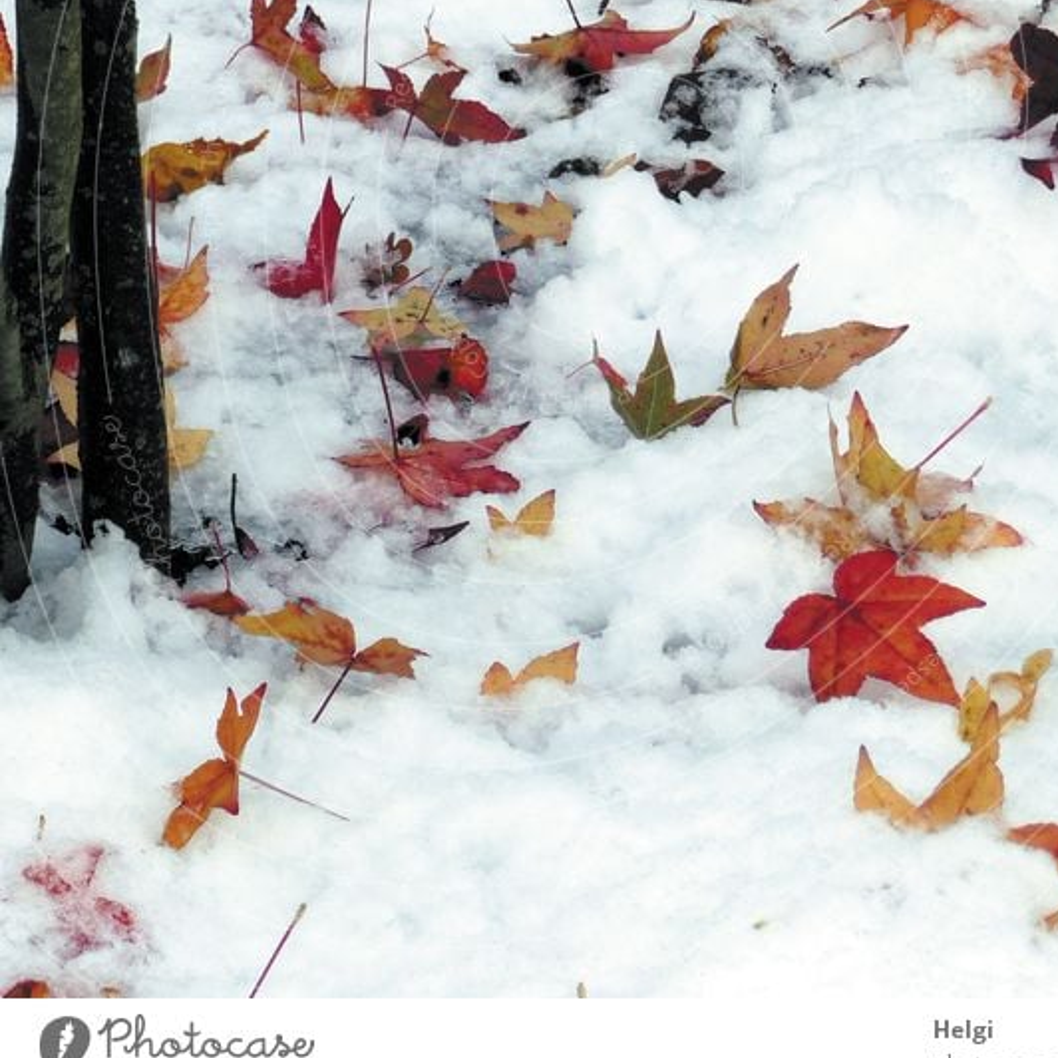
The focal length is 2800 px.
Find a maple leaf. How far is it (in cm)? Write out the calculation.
Location: (885, 504)
Endpoints: (754, 504), (1021, 535)
Size in the image = √((1021 − 754)² + (535 − 504)²) = 269 px
Actual size ≈ 13.2 cm
Depth = focal length × actual size ÷ size in the image = 2800 × 13.2 ÷ 269 = 137.4 cm
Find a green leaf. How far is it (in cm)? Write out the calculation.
Location: (655, 396)
Endpoints: (593, 362), (708, 420)
Size in the image = √((708 − 593)² + (420 − 362)²) = 129 px
Actual size ≈ 6.5 cm
Depth = focal length × actual size ÷ size in the image = 2800 × 6.5 ÷ 129 = 141.1 cm
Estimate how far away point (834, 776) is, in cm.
126.5
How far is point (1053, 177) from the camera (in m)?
1.538
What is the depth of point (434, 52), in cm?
165.5
